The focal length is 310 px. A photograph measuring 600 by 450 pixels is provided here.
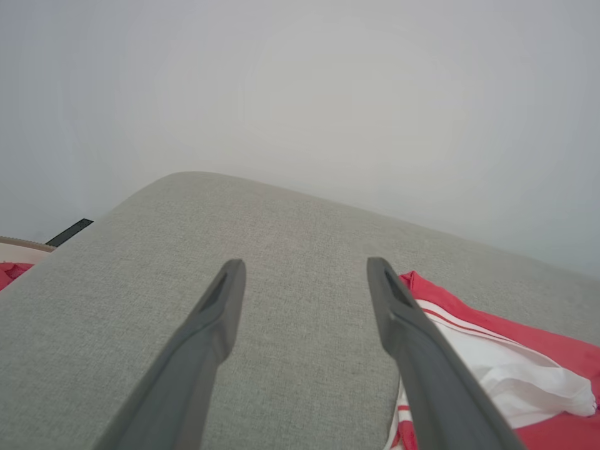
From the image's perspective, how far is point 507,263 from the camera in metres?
0.427

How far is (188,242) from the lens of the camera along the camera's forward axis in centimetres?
34.7

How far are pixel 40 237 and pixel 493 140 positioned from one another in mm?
1064

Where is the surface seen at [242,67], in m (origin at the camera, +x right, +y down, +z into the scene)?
(-0.108, -0.298, 0.593)

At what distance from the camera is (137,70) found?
634mm

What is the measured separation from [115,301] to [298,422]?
7.29 inches

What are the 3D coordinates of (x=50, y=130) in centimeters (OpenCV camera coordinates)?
(-57.1, -21.6, 71.2)

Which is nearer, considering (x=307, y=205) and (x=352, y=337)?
(x=352, y=337)

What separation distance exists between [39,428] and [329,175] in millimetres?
587

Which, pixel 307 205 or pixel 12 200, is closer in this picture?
pixel 307 205

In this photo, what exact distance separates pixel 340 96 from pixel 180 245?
1.367 ft

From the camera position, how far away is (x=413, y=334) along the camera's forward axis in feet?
0.232

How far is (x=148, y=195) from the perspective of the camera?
43.4 centimetres

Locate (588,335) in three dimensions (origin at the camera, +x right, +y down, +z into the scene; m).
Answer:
(0.331, 0.127, 0.318)

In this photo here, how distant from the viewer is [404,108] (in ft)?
1.881

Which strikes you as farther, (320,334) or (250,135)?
(250,135)

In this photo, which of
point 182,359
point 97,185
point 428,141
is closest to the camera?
point 182,359

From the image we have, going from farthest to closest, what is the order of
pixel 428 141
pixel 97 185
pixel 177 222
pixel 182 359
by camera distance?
pixel 97 185 → pixel 428 141 → pixel 177 222 → pixel 182 359

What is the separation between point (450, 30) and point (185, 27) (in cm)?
46.7

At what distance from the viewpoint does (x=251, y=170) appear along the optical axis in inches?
27.51

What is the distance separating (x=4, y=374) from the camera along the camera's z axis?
20.4 centimetres

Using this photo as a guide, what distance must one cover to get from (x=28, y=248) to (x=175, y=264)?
0.499 metres

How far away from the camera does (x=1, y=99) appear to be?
23.23 inches
